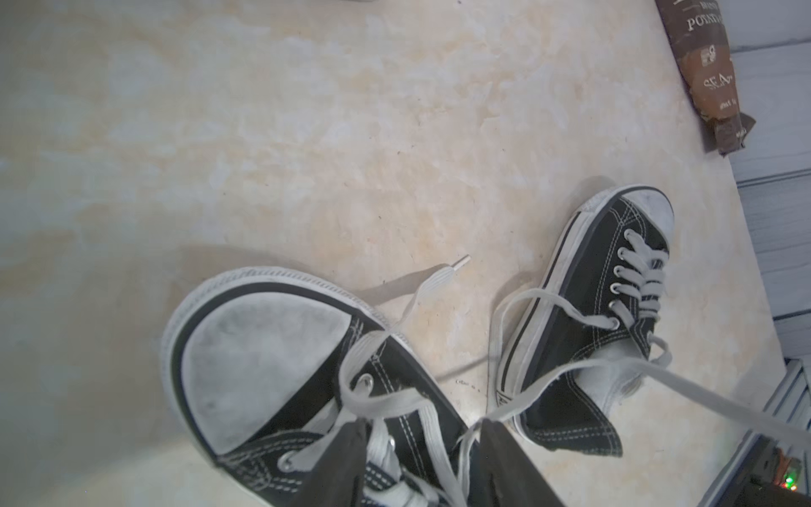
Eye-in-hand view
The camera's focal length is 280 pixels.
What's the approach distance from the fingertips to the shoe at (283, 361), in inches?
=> 1.1 in.
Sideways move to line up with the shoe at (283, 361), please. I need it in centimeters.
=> Left by 5.6 cm.
